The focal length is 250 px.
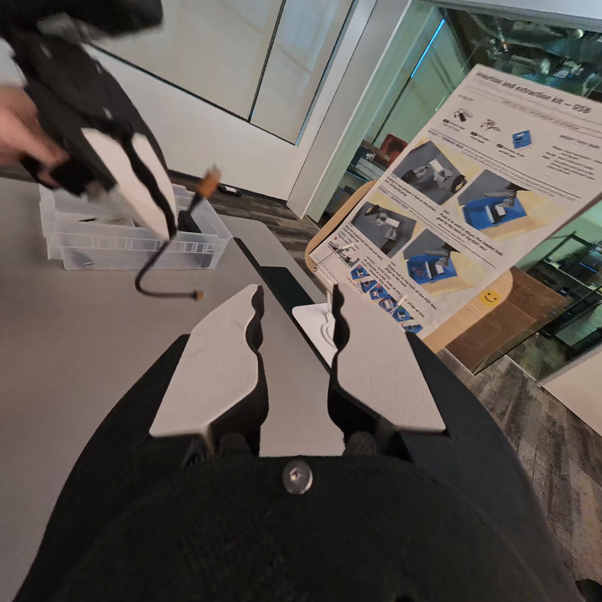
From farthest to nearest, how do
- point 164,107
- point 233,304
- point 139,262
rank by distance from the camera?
point 164,107 → point 139,262 → point 233,304

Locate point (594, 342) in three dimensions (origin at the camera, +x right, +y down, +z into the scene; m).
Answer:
(4.634, 0.655, 3.981)

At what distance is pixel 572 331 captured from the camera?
4.282 m

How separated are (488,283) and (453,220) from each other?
11.9cm

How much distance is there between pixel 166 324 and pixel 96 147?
300 millimetres

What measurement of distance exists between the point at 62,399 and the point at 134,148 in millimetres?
294

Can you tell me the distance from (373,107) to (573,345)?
5028 mm

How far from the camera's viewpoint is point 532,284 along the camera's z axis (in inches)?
81.47

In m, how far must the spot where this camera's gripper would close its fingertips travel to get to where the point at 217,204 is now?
2.836

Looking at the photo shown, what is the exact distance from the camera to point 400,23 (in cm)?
267.0

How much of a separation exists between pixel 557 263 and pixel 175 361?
670.3cm

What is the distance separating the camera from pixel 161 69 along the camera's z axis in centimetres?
213.4

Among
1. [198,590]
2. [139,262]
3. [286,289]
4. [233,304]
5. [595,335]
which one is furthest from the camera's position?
[595,335]

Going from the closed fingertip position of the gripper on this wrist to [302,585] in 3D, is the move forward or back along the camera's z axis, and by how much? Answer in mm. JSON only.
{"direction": "back", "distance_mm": 107}

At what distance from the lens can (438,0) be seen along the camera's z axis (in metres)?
2.343

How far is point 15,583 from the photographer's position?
0.656ft

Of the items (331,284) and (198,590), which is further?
(331,284)

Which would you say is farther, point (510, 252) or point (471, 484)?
point (510, 252)

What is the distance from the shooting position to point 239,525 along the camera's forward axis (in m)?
0.044

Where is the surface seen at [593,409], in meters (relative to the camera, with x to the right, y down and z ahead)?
(3.183, 1.176, 2.749)

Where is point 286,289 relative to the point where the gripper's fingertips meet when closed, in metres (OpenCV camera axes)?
(-0.040, -0.024, 0.545)

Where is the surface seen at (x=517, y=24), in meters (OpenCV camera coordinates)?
(2.170, -2.764, 2.528)

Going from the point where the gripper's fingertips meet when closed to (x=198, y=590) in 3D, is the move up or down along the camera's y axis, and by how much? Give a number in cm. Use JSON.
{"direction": "down", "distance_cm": 5.0}

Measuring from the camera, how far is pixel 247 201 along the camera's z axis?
10.281 ft

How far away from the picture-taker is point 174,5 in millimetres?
1945

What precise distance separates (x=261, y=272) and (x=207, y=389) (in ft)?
2.084

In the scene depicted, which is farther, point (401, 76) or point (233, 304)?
point (401, 76)
